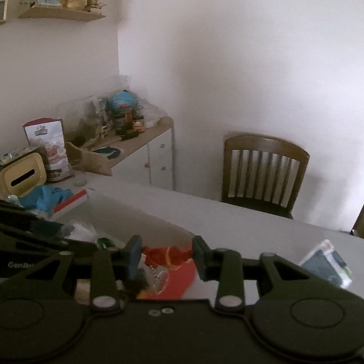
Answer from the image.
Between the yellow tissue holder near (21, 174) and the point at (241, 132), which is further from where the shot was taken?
The point at (241, 132) lies farther out.
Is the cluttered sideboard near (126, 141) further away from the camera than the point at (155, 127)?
no
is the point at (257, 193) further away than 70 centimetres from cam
yes
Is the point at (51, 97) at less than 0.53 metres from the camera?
no
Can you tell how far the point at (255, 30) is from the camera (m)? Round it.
It's roughly 0.81 metres from the lens.
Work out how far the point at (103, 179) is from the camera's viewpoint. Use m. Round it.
Roughly 0.68 metres from the viewpoint.
